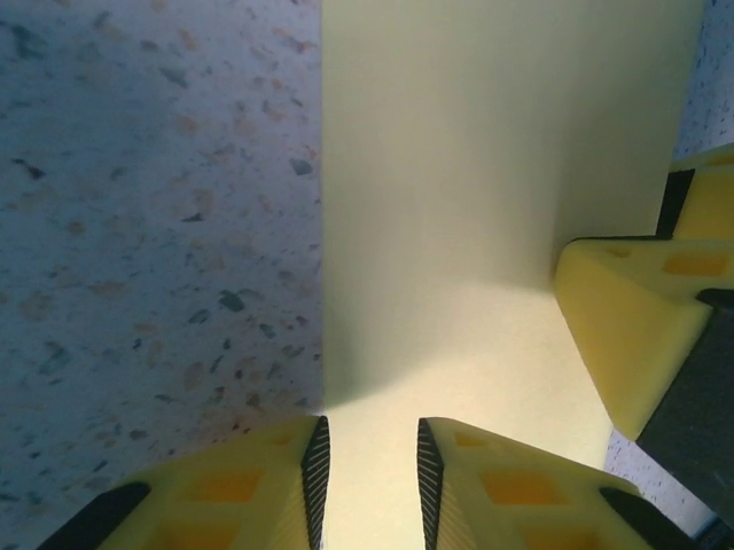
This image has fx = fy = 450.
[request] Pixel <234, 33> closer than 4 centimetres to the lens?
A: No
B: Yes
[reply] A
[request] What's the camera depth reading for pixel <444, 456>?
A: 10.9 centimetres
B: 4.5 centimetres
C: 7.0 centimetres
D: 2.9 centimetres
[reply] C
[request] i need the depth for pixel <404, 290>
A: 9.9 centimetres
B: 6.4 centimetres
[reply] A
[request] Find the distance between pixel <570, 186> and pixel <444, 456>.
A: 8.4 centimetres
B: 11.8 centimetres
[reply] A
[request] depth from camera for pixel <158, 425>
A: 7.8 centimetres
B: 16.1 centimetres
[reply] A
